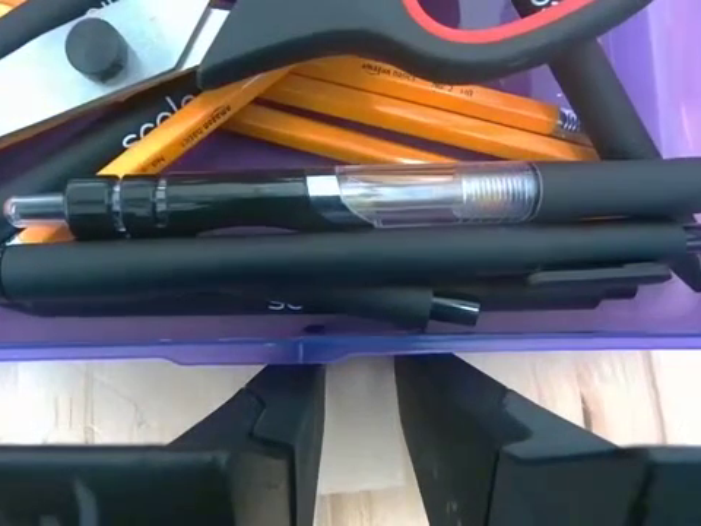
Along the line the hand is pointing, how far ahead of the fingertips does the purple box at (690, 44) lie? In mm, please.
39
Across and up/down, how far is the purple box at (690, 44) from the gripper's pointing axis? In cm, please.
right by 8.6; up by 6.7
